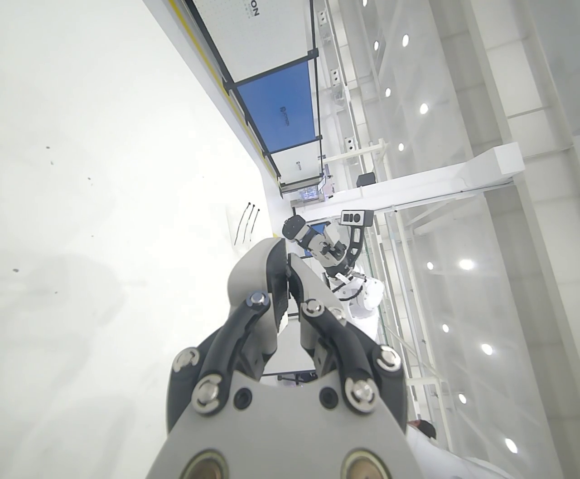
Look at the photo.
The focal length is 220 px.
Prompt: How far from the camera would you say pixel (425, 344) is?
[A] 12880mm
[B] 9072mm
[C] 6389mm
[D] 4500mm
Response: [D]

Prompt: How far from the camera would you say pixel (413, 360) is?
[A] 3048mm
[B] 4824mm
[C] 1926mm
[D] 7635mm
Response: [B]

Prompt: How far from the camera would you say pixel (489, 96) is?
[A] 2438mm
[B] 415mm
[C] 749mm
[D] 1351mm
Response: [A]

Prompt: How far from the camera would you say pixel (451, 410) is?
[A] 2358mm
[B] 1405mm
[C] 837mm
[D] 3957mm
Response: [D]

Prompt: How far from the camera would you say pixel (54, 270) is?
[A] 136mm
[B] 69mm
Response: [A]

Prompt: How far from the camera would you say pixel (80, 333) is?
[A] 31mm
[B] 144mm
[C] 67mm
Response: [B]

